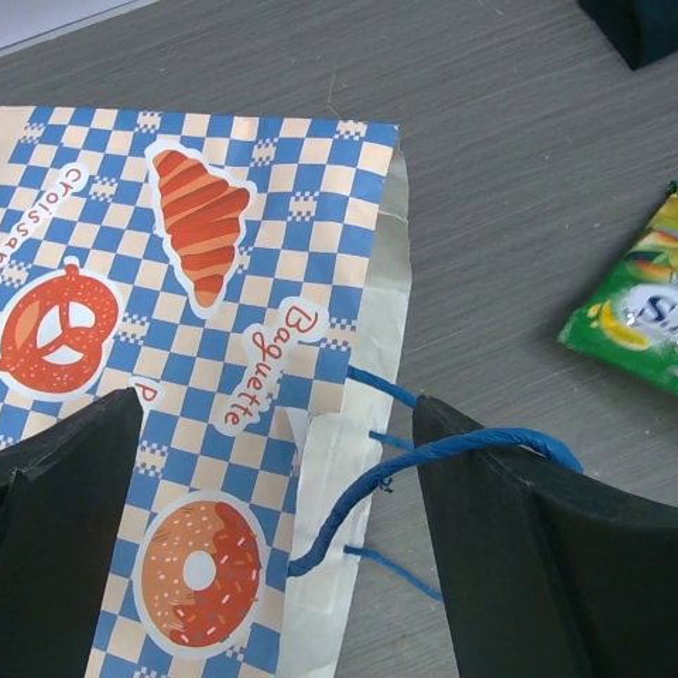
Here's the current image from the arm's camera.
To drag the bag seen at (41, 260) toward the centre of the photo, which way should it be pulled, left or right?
Right
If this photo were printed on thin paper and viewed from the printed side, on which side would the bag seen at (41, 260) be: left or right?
Left
